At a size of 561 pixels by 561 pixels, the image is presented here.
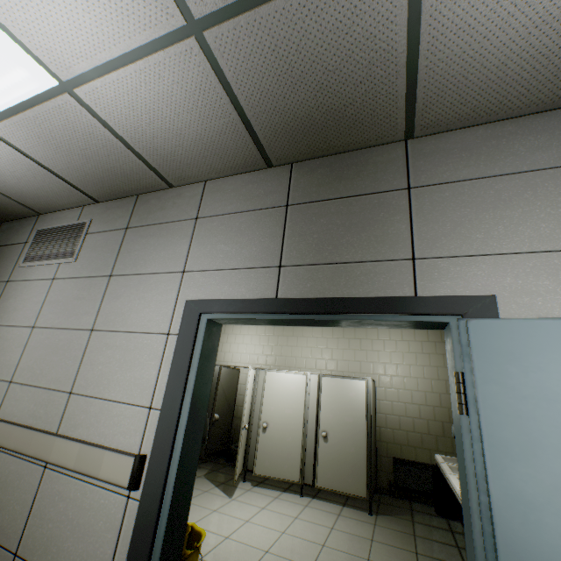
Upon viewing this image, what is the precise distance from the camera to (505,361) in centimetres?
118

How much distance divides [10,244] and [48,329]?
5.58 ft

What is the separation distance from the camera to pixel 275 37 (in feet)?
4.58

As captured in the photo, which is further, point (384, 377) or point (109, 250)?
point (384, 377)

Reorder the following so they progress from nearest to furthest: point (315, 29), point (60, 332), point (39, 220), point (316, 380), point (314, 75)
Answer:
point (315, 29)
point (314, 75)
point (60, 332)
point (39, 220)
point (316, 380)

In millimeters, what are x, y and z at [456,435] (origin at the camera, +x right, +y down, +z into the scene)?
(847, 745, 1352)

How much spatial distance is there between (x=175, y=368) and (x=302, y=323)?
35.4 inches

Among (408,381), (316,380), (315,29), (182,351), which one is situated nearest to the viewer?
(315,29)

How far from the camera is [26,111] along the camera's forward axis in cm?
198

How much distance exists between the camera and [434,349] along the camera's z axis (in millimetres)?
5754

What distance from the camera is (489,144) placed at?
65.7 inches

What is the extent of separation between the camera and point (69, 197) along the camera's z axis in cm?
295

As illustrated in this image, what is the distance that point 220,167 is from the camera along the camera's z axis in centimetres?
230

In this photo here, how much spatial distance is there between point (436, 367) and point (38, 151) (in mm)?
6734

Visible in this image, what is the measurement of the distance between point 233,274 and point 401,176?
1297 millimetres

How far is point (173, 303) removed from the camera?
2.11 metres

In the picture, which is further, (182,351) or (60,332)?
(60,332)

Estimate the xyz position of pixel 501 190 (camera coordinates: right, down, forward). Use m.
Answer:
(1.22, -0.50, 1.55)

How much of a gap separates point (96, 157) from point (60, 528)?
2.66m

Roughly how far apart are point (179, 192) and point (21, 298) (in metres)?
2.02

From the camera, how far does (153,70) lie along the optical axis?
1.61 m

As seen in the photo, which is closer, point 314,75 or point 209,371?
point 314,75

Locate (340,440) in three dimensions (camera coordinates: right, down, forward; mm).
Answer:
(1012, 2696, 4727)
